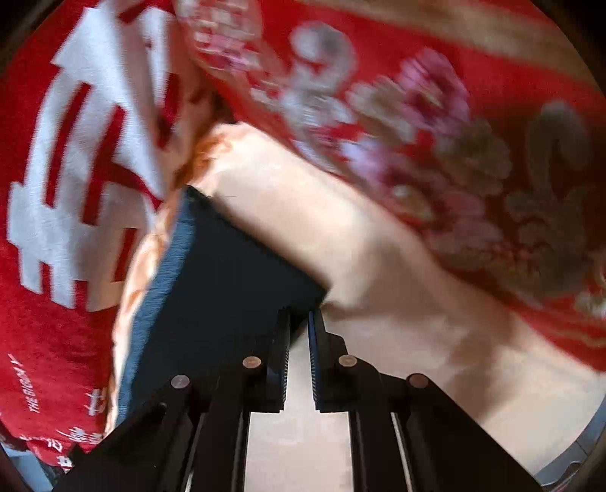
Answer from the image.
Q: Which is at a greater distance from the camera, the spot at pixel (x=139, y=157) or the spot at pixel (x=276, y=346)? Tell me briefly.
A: Probably the spot at pixel (x=139, y=157).
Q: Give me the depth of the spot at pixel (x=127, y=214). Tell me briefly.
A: Depth: 0.186 m.
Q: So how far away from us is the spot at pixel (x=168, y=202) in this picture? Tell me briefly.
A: Somewhere near 0.201 m.
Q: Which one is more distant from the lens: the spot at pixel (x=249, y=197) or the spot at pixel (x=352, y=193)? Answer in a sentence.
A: That would be the spot at pixel (x=249, y=197).
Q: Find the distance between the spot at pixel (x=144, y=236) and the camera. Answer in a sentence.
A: It's about 0.218 m away.
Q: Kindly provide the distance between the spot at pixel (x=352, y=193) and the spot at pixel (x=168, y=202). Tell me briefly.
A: Looks like 0.173 m.
